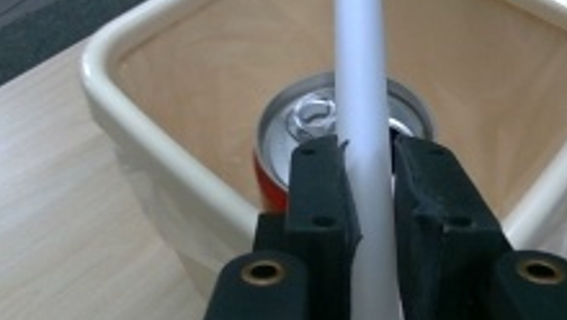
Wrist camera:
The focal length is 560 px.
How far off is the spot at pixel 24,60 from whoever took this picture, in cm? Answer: Roughly 141 centimeters.
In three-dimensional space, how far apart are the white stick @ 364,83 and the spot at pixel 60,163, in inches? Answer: ~12 inches
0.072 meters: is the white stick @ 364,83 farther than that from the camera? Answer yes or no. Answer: Yes.
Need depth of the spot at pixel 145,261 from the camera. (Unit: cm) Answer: The camera is 32 centimeters from the spot at pixel 145,261.
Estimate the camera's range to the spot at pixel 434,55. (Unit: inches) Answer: Depth: 11 inches.
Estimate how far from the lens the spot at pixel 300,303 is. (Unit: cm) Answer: 7 centimeters or so.
